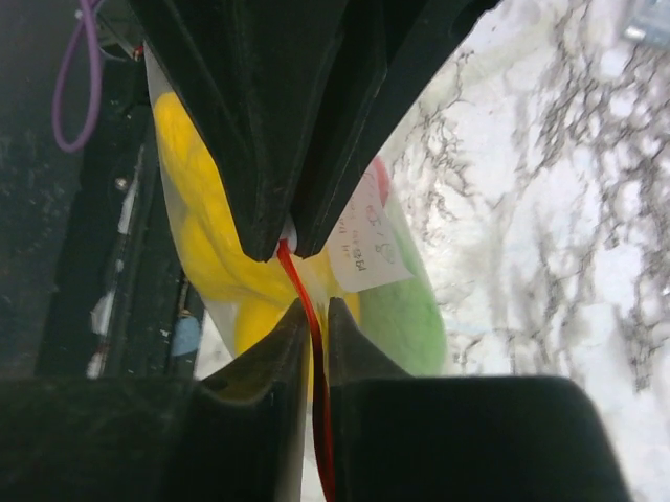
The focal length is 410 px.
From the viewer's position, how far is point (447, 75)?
0.396 meters

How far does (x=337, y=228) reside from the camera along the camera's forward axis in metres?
0.172

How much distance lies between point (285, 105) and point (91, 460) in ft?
0.202

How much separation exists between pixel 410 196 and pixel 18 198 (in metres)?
0.392

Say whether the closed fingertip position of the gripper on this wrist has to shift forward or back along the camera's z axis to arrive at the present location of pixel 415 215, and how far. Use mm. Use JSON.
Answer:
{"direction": "forward", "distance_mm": 226}

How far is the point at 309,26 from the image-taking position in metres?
0.062

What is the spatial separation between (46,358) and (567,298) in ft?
1.559

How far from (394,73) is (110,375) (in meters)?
0.396

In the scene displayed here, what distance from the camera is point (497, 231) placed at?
366 mm

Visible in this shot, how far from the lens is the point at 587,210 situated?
363 mm

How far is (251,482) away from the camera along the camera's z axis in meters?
0.057

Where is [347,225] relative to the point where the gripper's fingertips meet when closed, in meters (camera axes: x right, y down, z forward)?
(0.010, -0.031, 0.025)

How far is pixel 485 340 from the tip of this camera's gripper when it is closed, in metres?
0.248

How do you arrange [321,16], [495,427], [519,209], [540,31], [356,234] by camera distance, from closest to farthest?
[495,427]
[321,16]
[356,234]
[519,209]
[540,31]

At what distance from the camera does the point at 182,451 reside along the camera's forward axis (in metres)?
0.035

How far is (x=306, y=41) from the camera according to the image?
0.064 meters

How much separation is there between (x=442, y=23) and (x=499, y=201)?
0.326 m

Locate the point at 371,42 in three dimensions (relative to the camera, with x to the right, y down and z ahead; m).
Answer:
(0.006, -0.037, 0.071)

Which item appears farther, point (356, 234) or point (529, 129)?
point (529, 129)

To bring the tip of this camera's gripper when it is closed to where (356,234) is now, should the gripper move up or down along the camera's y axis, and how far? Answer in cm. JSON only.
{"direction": "up", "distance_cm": 2.7}

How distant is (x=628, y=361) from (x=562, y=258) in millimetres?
99

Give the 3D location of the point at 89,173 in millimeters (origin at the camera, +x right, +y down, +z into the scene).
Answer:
(-249, -80, 408)

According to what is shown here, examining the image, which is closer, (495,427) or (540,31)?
(495,427)

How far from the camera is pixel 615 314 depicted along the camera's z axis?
34.6 cm

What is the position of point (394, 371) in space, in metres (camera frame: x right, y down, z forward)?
(0.011, 0.023, 0.081)

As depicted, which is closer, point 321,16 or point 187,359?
point 321,16

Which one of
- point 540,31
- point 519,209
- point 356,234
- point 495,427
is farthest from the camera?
point 540,31
